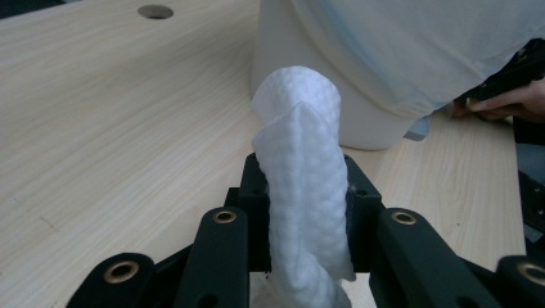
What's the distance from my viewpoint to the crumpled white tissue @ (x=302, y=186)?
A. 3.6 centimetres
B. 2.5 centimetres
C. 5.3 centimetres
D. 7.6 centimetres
D. 7.6 centimetres
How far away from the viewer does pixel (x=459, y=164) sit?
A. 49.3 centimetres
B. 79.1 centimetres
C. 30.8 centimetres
C. 30.8 centimetres
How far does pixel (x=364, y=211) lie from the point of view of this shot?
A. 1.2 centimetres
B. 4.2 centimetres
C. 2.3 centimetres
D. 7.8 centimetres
D. 7.8 centimetres
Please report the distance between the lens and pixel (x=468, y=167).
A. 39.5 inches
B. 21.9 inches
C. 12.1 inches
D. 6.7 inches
C. 12.1 inches
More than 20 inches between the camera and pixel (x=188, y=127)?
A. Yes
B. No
B. No
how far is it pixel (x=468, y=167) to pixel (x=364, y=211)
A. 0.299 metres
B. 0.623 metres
A. 0.299 metres
